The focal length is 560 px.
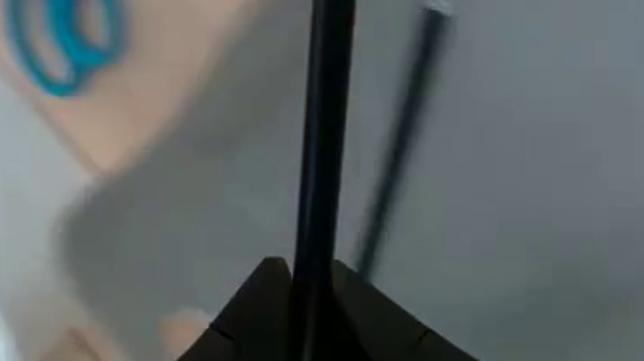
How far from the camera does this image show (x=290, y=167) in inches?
7.94

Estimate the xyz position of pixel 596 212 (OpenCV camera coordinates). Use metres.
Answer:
(0.078, 0.009, 0.172)

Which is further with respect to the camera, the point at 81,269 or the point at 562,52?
the point at 81,269

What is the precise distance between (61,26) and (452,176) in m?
0.156

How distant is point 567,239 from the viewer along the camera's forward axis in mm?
176

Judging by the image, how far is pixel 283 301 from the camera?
0.083 m

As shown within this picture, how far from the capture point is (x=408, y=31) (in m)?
0.173

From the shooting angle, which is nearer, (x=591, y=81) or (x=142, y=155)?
(x=591, y=81)

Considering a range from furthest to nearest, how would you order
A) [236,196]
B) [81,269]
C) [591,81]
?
[81,269] > [236,196] > [591,81]

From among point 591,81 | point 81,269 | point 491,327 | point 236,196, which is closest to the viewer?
point 591,81

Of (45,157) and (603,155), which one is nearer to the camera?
(603,155)

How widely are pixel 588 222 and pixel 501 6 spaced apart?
0.068 metres

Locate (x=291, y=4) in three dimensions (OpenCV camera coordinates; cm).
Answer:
(-1.0, -5.8, 18.4)

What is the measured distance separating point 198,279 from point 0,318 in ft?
0.291

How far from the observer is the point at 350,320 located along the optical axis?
0.254 feet

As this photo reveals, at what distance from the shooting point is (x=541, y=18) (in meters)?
0.161

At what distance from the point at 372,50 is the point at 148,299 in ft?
0.499

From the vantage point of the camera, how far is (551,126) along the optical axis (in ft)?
0.554

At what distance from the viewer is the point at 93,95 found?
0.221 meters

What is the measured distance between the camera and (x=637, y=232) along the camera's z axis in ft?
0.552

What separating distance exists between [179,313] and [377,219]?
0.108m

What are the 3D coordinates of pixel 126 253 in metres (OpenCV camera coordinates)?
(-0.089, 0.033, 0.244)

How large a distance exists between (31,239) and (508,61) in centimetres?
16.5
